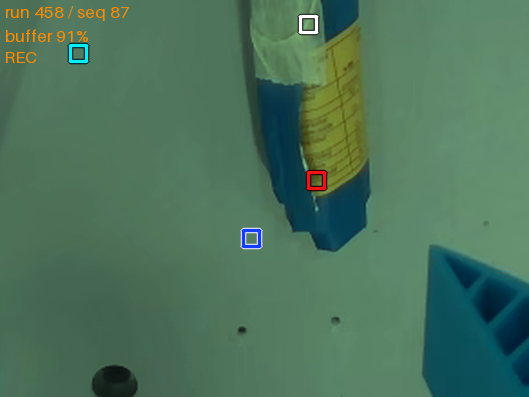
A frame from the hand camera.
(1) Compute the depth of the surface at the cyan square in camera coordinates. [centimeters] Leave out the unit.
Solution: 37.6
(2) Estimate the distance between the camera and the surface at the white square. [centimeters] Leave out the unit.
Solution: 34.3
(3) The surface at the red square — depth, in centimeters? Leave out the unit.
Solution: 36.2
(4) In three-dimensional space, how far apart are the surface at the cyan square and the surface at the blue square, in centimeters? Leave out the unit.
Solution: 9.2
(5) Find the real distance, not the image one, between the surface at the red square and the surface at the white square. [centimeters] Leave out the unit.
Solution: 5.1
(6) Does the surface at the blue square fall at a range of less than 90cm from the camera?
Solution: yes
